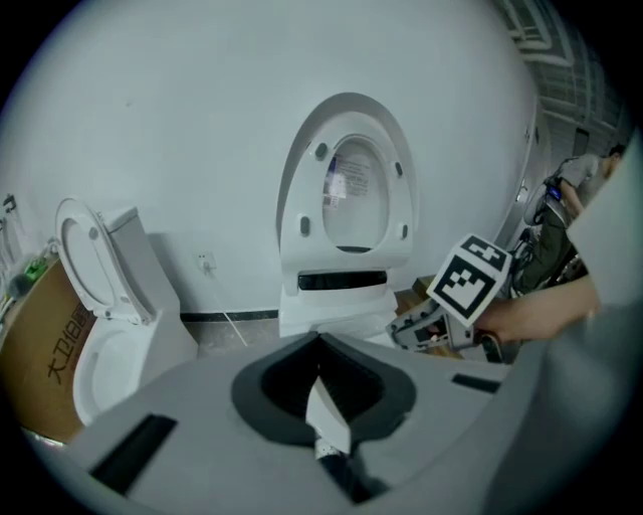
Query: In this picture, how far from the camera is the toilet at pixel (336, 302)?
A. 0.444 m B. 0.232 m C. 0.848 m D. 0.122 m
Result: A
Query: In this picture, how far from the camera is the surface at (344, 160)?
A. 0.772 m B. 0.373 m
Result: B
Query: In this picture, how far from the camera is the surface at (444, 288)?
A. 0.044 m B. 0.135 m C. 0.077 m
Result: B
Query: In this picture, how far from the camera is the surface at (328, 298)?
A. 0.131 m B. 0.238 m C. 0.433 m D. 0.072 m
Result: C
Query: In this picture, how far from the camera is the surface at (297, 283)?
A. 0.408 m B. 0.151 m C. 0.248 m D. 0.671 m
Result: A
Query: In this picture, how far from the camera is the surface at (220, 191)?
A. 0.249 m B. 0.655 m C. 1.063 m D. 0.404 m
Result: D
